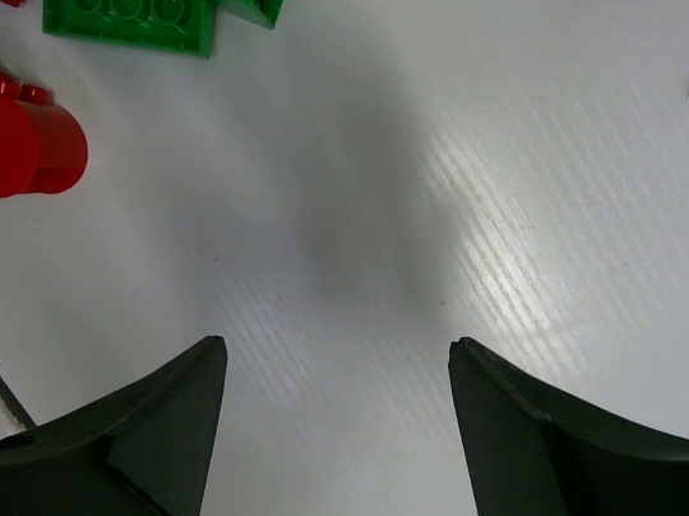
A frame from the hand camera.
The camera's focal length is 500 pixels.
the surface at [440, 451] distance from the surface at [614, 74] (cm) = 17.0
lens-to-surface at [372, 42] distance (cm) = 19.3
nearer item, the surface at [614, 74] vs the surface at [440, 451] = surface at [614, 74]
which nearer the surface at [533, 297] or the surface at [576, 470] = surface at [576, 470]
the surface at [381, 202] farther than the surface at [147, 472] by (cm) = 11.5
